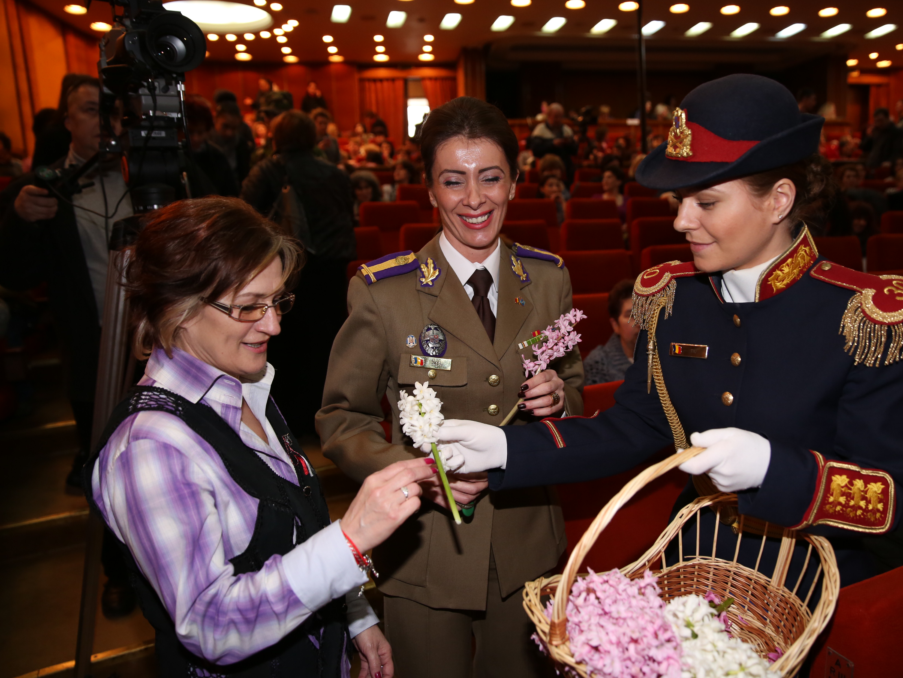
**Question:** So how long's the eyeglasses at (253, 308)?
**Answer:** 14.7 centimeters.

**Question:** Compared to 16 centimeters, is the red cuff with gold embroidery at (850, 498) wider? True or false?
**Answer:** False.

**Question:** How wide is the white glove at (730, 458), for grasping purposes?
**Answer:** 9.1 centimeters.

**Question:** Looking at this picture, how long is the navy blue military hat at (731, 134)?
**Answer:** 29.7 centimeters.

